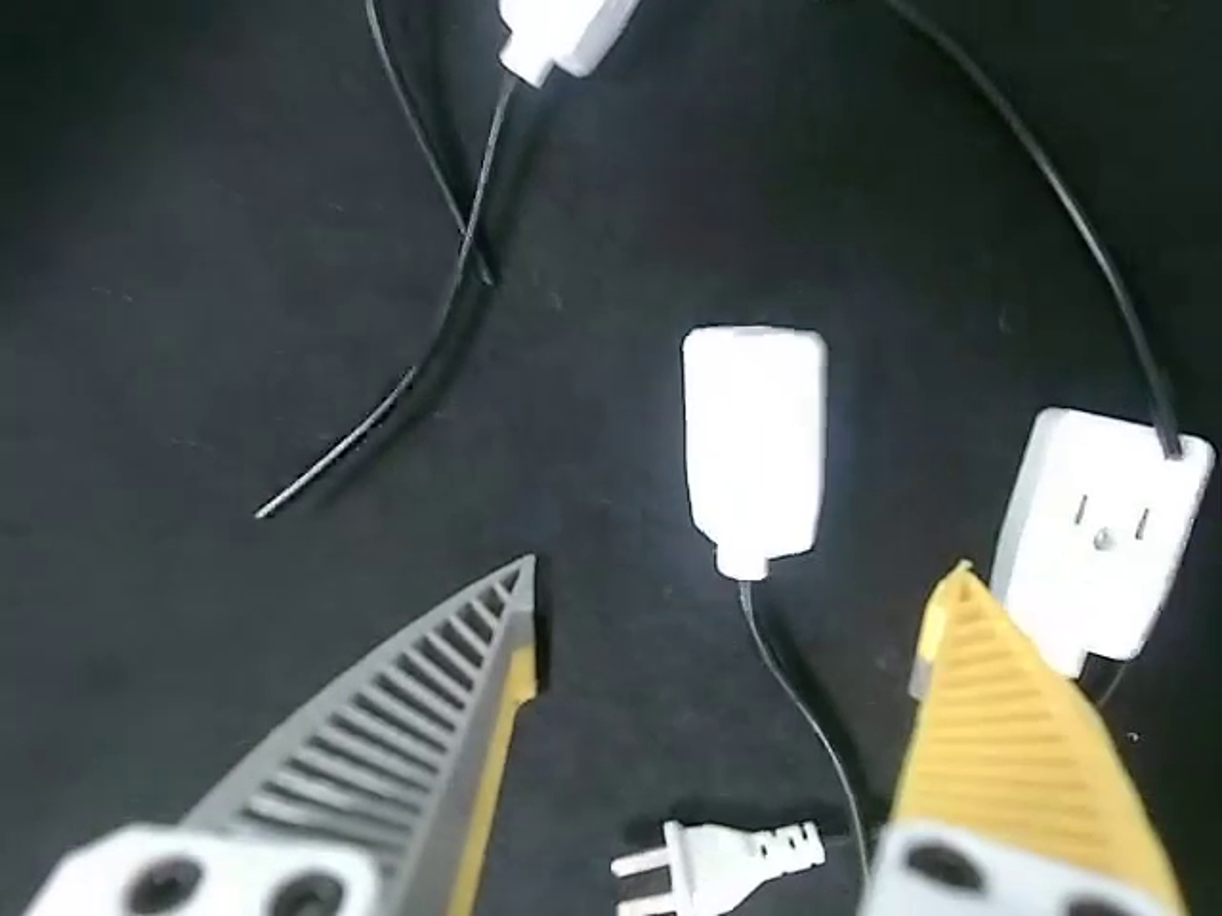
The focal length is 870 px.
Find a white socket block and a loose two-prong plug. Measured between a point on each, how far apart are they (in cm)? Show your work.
White socket block: pixel (755, 445), depth ~ 17.8 cm
Loose two-prong plug: pixel (716, 861), depth ~ 22.0 cm
Offset in the image plane ~ 10.5 cm
Depth offset = 22.0 - 17.8 = 4.2 cm
Total distance = sqrt(offset in the image plane**2 + depth offset**2) = sqrt(10.5**2 + 4.2**2) = 11.3 cm
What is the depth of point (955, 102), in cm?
19.2
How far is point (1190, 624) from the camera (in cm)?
19.3
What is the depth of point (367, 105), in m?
0.22
